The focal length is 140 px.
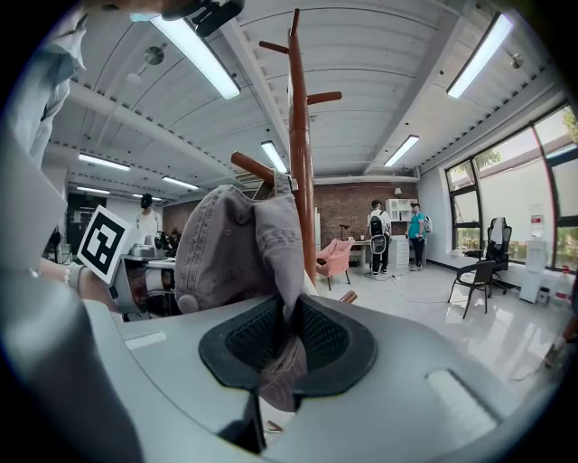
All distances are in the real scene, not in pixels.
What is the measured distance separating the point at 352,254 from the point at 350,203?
5.102 feet

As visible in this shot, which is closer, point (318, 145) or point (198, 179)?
point (318, 145)

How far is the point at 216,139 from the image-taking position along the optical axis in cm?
224.9

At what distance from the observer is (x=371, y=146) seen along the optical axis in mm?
2546

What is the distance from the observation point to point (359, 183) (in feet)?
12.735

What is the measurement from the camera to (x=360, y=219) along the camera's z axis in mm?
3878

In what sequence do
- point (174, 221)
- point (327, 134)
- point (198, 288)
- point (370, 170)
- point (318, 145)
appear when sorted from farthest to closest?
point (174, 221)
point (370, 170)
point (318, 145)
point (327, 134)
point (198, 288)

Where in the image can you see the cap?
[230, 253]

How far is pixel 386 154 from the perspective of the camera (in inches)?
106.26

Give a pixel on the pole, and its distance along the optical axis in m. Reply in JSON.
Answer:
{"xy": [301, 155], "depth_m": 0.174}

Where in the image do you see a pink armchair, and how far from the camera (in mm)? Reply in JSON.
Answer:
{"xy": [334, 258], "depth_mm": 2355}

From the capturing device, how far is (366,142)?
2.415m

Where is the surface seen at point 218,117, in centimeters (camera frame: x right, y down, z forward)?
(-117.1, -180.1, 168.1)

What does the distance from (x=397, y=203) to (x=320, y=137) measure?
292.6 centimetres

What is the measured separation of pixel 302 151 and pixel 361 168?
4407 millimetres

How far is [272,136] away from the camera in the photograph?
7.703ft

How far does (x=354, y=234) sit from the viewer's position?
3908mm

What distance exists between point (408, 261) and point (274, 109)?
452.8cm

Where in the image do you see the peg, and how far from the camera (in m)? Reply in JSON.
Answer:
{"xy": [253, 168], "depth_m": 0.164}

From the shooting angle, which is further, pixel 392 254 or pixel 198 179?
pixel 198 179

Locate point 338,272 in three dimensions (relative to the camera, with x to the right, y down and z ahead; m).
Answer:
(0.874, 0.806, 2.381)
